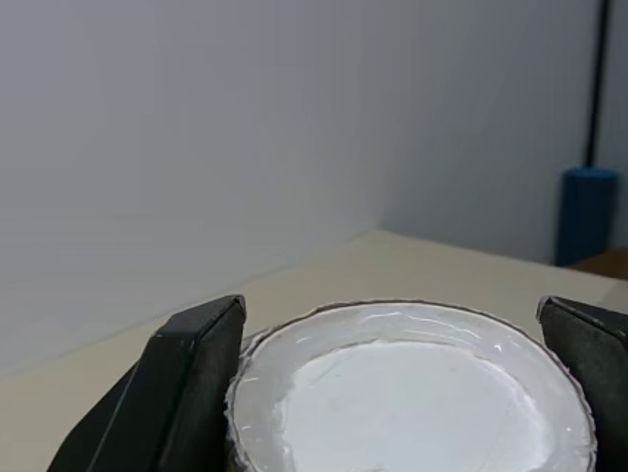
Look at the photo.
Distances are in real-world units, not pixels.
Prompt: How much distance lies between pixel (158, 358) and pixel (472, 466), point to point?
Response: Approx. 1.7in.

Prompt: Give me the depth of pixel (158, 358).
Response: Approx. 2.9in.

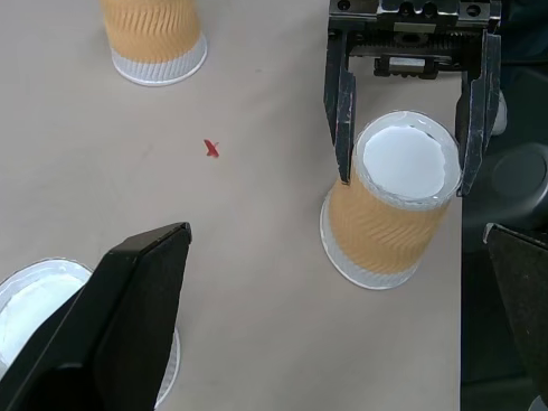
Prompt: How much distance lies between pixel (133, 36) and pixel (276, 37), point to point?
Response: Approx. 4.5in.

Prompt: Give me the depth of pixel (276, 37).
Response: Approx. 14.0in.

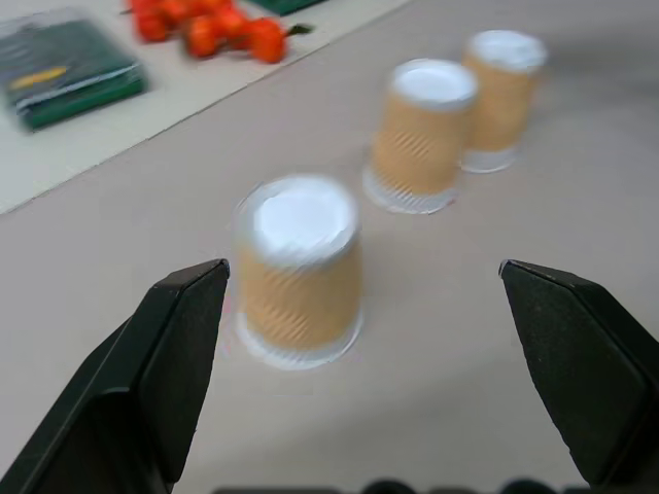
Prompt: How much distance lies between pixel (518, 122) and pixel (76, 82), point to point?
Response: Approx. 14.3in.

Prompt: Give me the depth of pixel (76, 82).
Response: Approx. 13.5in.

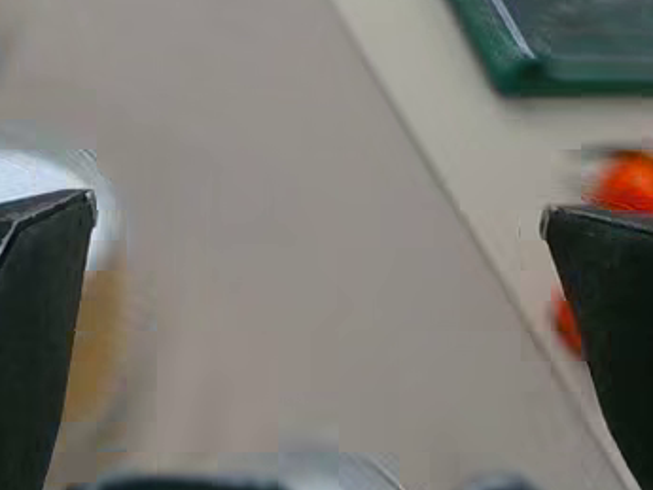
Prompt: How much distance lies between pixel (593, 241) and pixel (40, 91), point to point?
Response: Approx. 11.0in.

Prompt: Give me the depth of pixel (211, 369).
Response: Approx. 10.8in.

